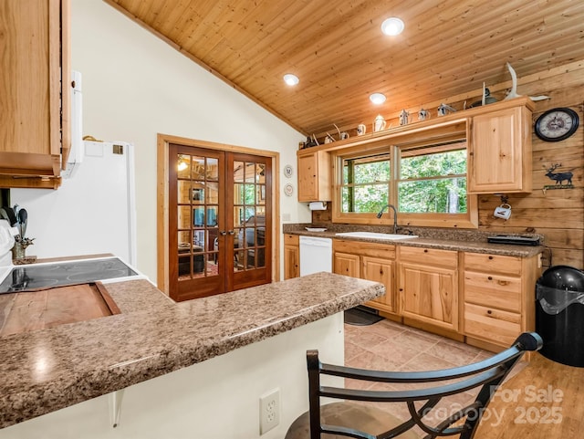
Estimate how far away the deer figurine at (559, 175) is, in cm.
251.8
